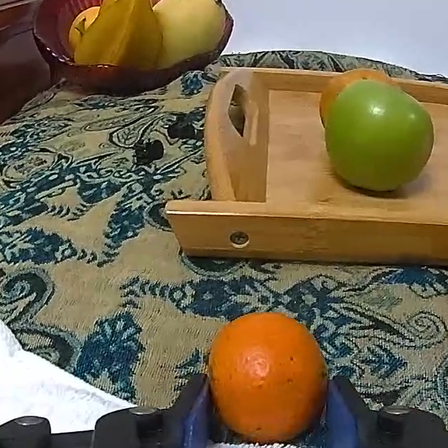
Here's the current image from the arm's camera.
In image terms, the vertical direction the red bowl seen at [55, 17] must move to reach the green apple is down.
Horizontal move in the image needed to bring the green apple to the red bowl seen at [55, 17]: left.
To be horizontally centred in the photo, the teal-and-tan paisley cloth seen at [43, 228] would need to move right.
Relative to the bright orange mandarin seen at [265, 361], the teal-and-tan paisley cloth seen at [43, 228] is on the left in the image.
Sliding the bright orange mandarin over to the teal-and-tan paisley cloth seen at [43, 228] would move it in the image in this vertical direction: up.
